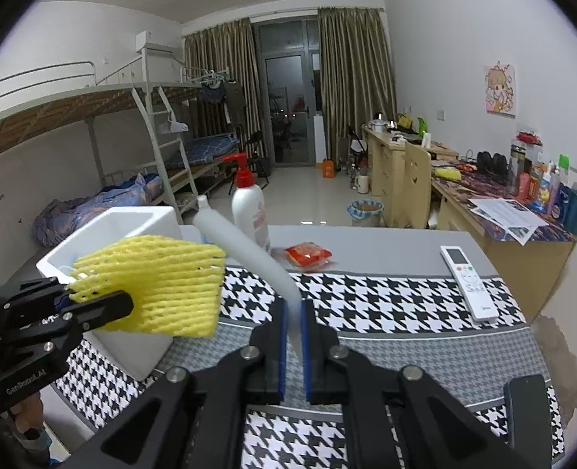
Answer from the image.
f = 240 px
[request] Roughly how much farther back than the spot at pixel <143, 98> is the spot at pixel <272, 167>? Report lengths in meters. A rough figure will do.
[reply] Roughly 2.4 m.
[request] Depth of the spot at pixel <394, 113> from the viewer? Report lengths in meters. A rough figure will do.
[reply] Roughly 3.1 m.
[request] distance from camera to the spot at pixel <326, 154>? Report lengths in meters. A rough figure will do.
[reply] Roughly 3.7 m.
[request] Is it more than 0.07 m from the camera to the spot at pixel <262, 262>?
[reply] Yes.
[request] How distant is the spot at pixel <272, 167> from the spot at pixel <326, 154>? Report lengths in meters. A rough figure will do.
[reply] Roughly 1.0 m.
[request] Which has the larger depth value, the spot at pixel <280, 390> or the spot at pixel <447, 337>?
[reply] The spot at pixel <447, 337>.
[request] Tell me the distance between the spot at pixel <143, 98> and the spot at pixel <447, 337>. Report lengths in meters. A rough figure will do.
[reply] Roughly 2.6 m.
